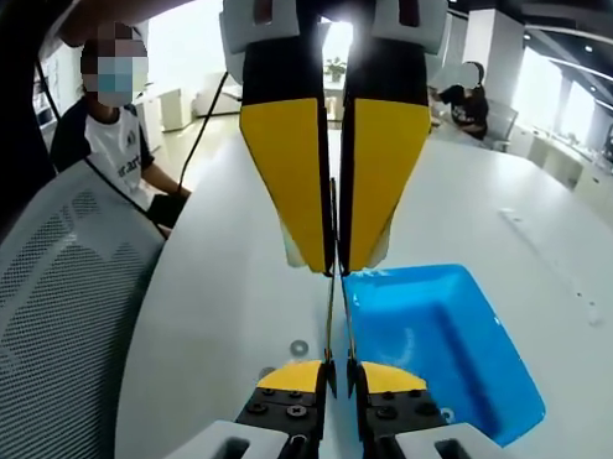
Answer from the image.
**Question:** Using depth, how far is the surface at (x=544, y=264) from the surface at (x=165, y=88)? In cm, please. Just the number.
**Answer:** 455.2

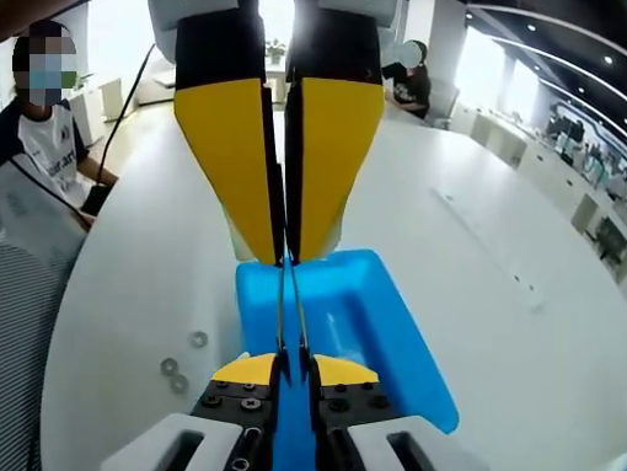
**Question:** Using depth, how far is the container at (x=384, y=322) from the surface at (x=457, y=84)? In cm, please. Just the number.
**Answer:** 415.1

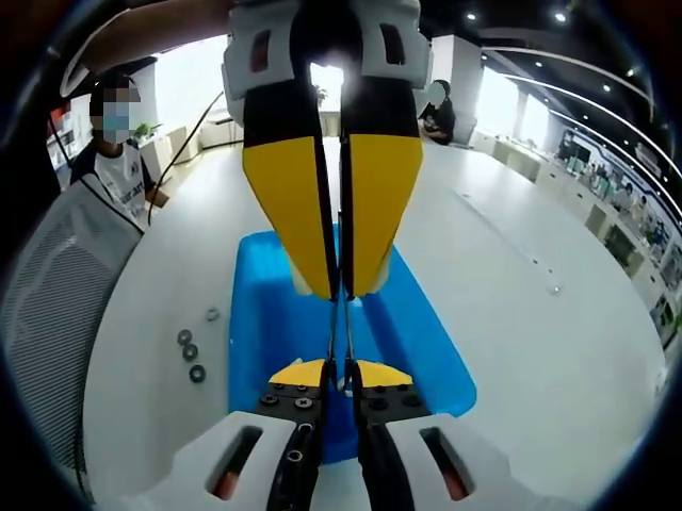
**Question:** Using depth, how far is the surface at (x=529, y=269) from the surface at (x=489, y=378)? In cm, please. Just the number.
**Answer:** 19.4

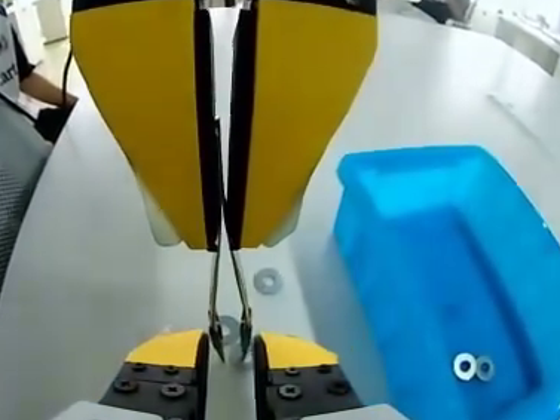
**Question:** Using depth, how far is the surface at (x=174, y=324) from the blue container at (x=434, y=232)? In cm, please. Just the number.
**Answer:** 17.1

